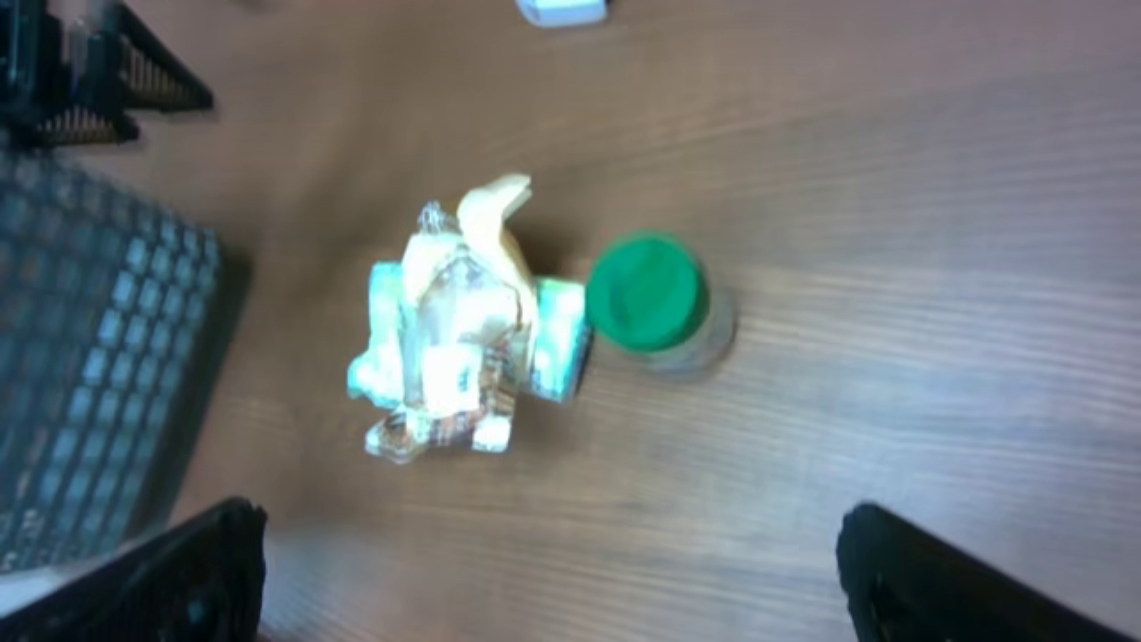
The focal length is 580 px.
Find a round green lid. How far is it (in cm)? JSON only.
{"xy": [648, 293], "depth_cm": 31.3}
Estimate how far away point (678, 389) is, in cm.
37.7
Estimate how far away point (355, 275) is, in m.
0.566
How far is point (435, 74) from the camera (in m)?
0.592
